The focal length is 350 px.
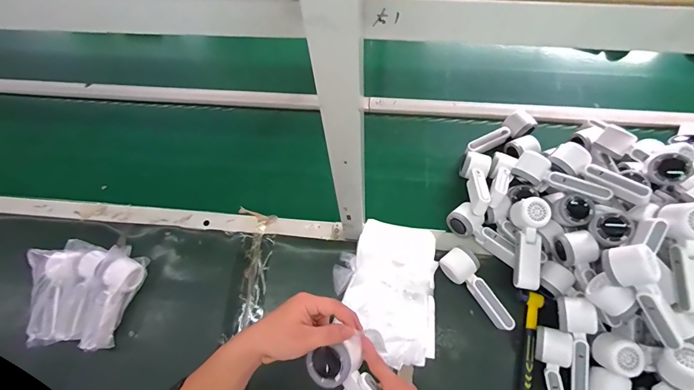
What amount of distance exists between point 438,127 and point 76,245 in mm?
831

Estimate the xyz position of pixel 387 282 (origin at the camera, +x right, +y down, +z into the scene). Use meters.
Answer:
(0.074, 0.161, 0.636)

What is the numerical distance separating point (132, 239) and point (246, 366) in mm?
504

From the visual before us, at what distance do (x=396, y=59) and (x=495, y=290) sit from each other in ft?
2.324

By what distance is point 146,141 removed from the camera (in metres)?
0.902

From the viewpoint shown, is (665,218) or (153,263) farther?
(153,263)

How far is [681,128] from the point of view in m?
0.785

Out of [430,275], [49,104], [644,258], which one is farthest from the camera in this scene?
[49,104]

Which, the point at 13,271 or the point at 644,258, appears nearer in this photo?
the point at 644,258

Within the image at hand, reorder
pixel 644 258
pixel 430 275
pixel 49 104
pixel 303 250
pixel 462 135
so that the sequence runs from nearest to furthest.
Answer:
pixel 644 258
pixel 430 275
pixel 303 250
pixel 462 135
pixel 49 104

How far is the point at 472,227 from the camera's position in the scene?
695mm

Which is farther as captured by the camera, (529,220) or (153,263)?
(153,263)

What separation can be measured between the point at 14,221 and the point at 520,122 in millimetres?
1172

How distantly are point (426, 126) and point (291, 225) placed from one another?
40.6 centimetres

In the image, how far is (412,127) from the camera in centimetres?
84.6

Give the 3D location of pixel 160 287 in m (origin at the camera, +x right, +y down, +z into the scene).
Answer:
(-0.391, 0.195, 0.726)

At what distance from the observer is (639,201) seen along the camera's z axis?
1.925ft

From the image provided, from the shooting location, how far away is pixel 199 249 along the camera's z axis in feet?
2.406

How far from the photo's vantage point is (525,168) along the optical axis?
692mm

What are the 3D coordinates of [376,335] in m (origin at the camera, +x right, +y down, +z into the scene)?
(0.042, 0.198, 0.488)

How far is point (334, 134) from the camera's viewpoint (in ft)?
1.224

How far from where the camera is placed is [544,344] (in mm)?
598

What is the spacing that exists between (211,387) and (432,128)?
2.278 ft
